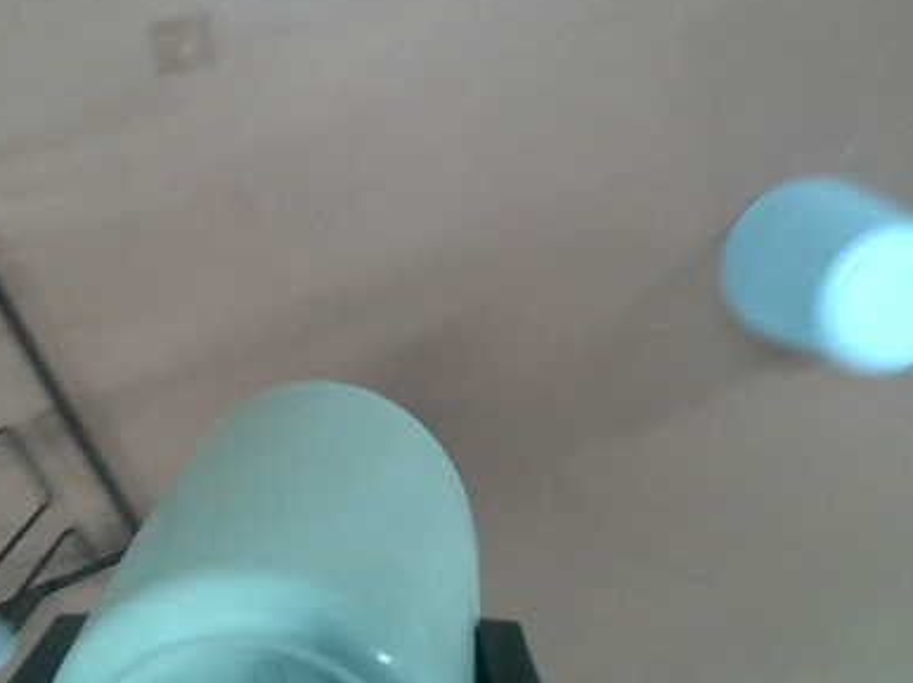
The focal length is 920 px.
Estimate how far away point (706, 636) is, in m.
0.472
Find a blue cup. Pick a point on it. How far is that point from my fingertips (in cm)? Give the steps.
Where the fingertips would meet: pixel (293, 660), depth ≈ 16.4 cm
Blue cup: pixel (845, 277), depth ≈ 34.2 cm
Forward = object depth - fingertip depth = 34.2 - 16.4 = 17.8 cm
Right of the fingertips ≈ 19.6 cm
Down from the fingertips ≈ -7.9 cm
Total distance = sqrt(forward^2 + right^2 + down^2) = sqrt(17.8^2 + 19.6^2 + (-7.9)^2) = 27.6 cm
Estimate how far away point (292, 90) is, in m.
0.412
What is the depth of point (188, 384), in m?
0.448
